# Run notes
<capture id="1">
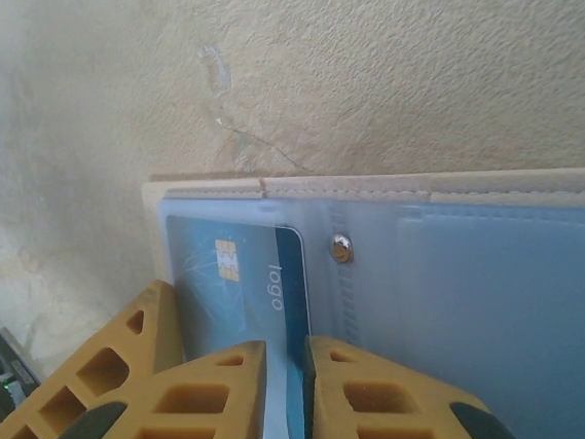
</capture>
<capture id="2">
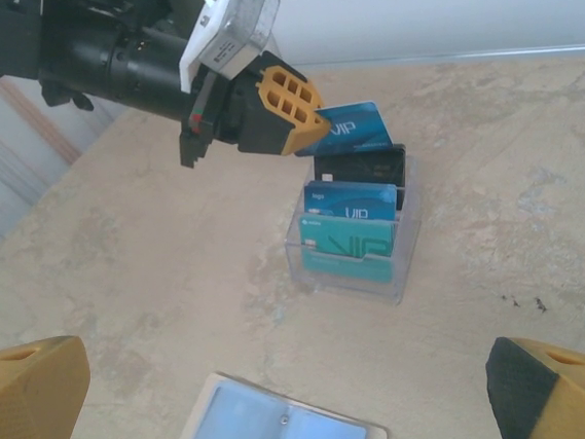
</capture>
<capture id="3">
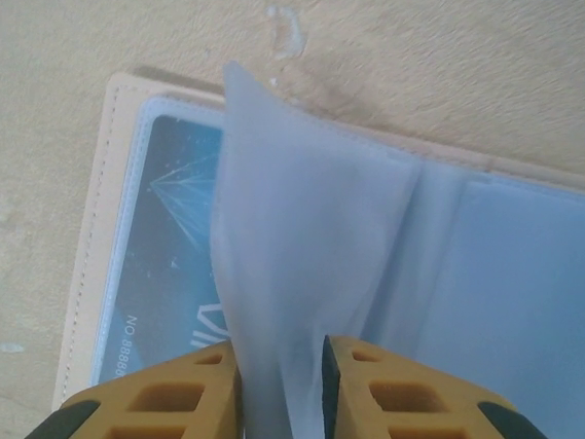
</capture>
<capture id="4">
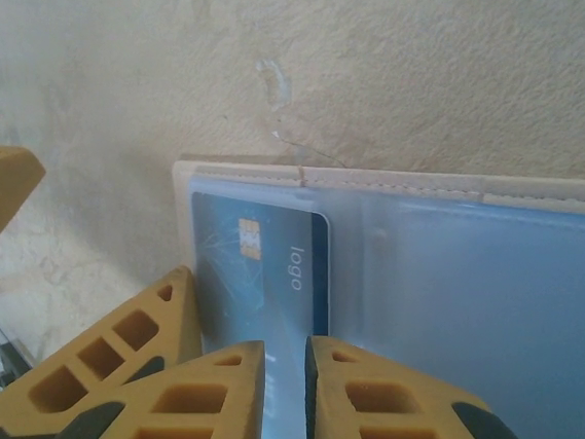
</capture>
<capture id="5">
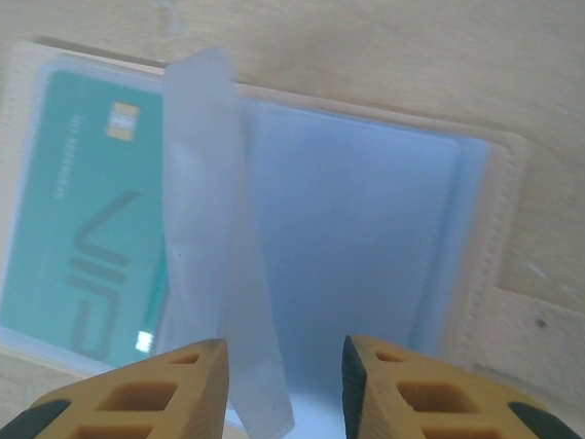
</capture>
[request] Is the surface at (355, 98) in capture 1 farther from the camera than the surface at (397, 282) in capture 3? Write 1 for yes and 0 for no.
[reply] 0
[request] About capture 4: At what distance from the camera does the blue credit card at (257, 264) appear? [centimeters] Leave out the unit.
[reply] 11.4
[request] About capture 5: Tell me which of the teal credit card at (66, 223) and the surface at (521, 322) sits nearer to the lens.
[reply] surface at (521, 322)
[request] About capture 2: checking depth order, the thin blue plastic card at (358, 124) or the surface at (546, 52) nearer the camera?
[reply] thin blue plastic card at (358, 124)
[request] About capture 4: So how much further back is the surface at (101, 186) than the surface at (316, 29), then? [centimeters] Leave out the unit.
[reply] 9.7
